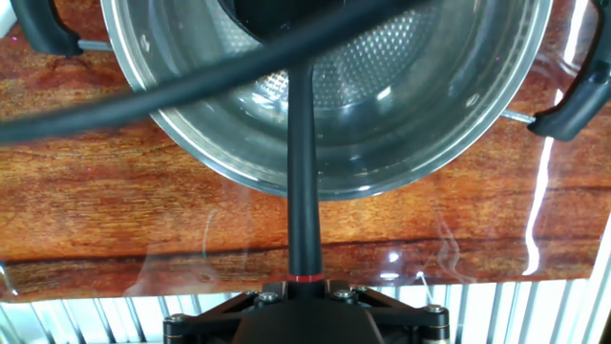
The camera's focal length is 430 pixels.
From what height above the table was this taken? 38.9 cm
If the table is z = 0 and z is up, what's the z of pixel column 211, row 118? 5.8 cm
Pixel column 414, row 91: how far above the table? 2.7 cm
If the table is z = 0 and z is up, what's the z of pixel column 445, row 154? 9.9 cm
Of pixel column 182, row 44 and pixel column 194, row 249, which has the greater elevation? pixel column 182, row 44
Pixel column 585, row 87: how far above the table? 11.4 cm
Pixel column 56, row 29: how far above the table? 10.3 cm
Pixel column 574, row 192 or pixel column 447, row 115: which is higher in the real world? pixel column 447, row 115
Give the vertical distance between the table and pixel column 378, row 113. 2.4 cm
